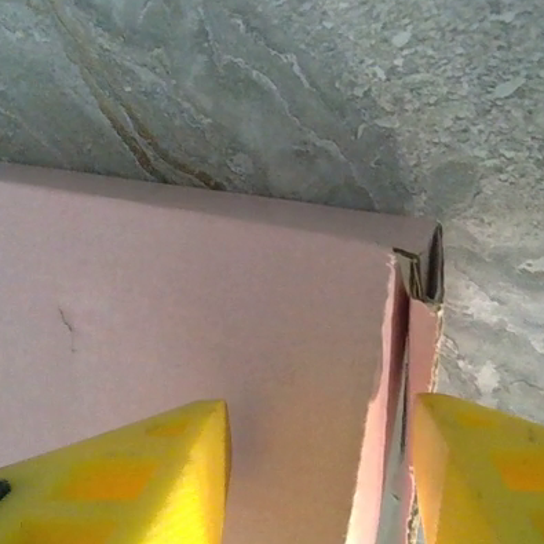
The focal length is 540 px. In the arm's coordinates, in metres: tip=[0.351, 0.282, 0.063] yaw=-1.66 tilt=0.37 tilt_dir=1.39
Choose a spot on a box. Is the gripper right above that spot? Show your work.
Box: at (123, 303)
Going straight down, the gripper lands at: (322, 423)
Offset right in the image ≈ -0.041 m
Offset up in the image ≈ 0.014 m
Image right, in the arm's axes = (cos(yaw), sin(yaw)) = (cos(-1.66), sin(-1.66)) = (-0.089, -0.996)
Image up, in the arm's axes = (-sin(yaw), cos(yaw)) = (0.996, -0.089)
Move = offset right × image right + offset up × image up = -0.041 × (-0.089, -0.996) + 0.014 × (0.996, -0.089) = (0.018, 0.040) m
Target = tip + move = (0.351, 0.282) + (0.018, 0.040) = (0.369, 0.322) m
Length of the move = √(0.018² + 0.040²) = 0.044 m
Lined up (within 0.02 m)? 0.044 ≥ 0.02, so no
